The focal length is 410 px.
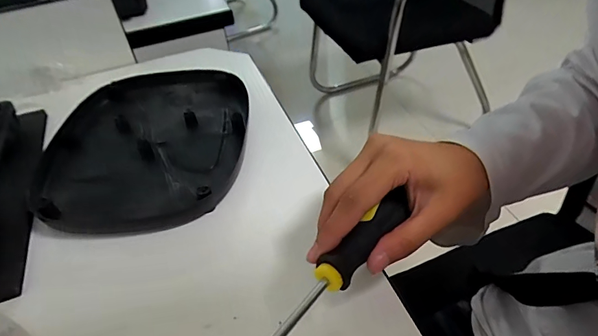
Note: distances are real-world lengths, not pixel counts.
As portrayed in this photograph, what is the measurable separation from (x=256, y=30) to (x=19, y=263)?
232.2 centimetres

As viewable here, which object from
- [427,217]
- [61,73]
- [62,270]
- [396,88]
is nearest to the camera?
[427,217]

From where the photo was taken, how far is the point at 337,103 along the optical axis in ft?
5.78

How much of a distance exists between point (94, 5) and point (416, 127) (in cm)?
136.6

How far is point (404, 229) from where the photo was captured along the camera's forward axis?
0.25m

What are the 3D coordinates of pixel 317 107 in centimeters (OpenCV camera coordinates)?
(8.1, -25.7, 174.4)

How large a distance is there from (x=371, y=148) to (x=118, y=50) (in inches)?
15.40

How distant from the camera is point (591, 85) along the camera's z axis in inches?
13.10

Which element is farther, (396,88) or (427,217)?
(396,88)

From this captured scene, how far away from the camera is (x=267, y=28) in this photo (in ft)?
8.35

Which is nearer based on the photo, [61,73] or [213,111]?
[213,111]

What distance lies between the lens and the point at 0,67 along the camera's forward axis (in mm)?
457

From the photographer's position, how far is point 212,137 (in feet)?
1.30

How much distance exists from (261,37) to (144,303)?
240.9 cm

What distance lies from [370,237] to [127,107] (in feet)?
1.09

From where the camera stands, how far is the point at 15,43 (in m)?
0.45

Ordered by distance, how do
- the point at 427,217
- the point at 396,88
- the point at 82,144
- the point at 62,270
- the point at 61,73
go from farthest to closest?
the point at 396,88, the point at 61,73, the point at 82,144, the point at 62,270, the point at 427,217

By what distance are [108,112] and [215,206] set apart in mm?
187

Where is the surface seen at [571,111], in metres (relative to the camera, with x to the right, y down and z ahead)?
(0.211, -0.044, 0.317)

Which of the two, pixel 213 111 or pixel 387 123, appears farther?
pixel 387 123

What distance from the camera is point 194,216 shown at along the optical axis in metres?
0.33

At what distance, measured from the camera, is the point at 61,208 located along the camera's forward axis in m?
0.34

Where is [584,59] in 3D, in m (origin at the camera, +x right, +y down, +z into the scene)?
(0.234, -0.089, 0.336)
